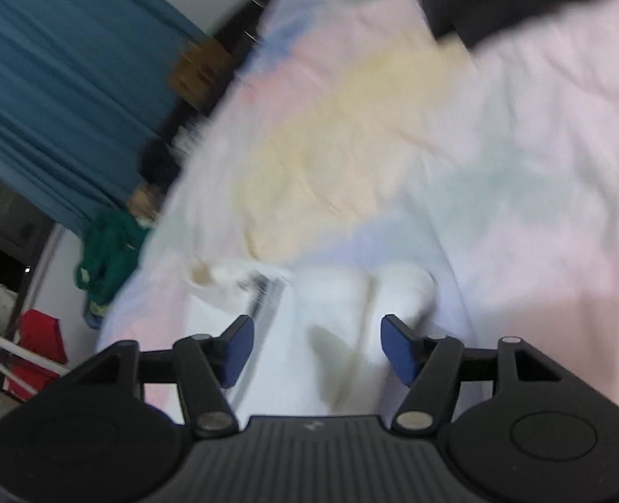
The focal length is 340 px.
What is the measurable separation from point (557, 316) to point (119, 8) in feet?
7.174

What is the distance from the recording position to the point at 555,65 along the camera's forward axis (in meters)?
0.210

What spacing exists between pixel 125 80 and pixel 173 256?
1502 mm

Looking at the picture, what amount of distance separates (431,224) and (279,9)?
2.761ft

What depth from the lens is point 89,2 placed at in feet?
3.905

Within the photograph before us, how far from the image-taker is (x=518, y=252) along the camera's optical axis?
0.636 ft

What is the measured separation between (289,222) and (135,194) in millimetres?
1454

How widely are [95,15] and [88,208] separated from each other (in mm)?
1082

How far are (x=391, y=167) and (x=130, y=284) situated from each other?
530 millimetres

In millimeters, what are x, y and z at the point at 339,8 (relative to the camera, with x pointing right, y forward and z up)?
(58, 557, 485)

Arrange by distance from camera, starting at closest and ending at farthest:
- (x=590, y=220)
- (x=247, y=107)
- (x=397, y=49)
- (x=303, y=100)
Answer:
(x=590, y=220), (x=397, y=49), (x=303, y=100), (x=247, y=107)

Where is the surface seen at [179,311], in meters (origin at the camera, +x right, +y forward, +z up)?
(-0.184, 0.454, -0.084)

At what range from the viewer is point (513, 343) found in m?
0.080

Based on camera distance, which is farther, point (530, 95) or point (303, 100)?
point (303, 100)

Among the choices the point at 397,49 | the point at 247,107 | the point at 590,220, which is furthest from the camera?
the point at 247,107

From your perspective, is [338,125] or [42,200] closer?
[338,125]

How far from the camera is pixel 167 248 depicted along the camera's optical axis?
22.44 inches

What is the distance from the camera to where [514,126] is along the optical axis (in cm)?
22.9

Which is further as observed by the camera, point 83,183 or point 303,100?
point 83,183

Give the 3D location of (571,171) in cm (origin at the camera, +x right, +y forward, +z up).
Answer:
(18.3, 18.2, 5.5)

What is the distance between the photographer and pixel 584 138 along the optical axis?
0.587 ft

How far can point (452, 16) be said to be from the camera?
0.903 feet

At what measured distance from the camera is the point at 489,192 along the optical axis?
227 millimetres
